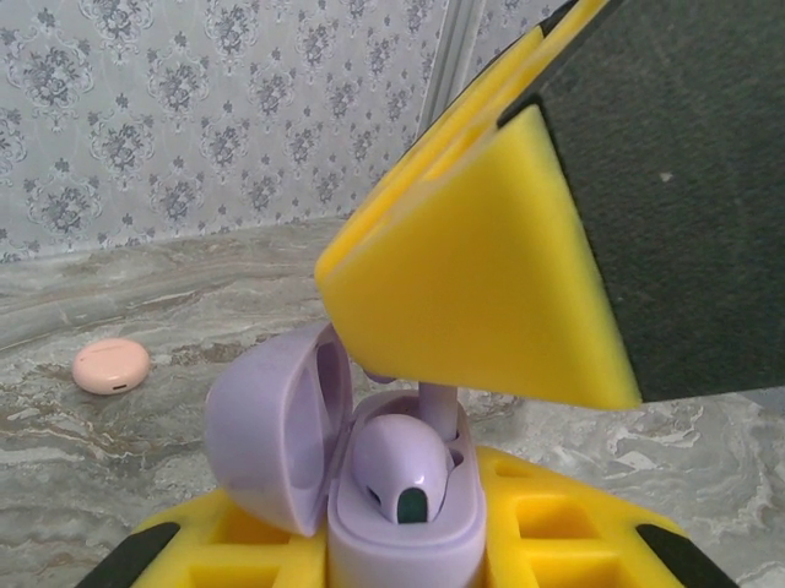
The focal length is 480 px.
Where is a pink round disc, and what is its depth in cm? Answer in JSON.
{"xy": [111, 366], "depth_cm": 33.8}
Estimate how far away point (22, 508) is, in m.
0.26
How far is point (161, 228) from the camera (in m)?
0.57
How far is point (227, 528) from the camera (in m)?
0.06
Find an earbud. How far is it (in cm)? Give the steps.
Position in the image: (401, 462)
Edge pixels: (387, 517), (412, 417)
Size in the image = √((412 − 387)² + (517 − 417)²) = 103 px
Real size ≈ 1.2 cm
Depth = focal length × real size ÷ size in the image = 480 × 1.2 ÷ 103 = 5.6 cm
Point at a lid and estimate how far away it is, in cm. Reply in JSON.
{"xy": [279, 407], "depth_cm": 5.6}
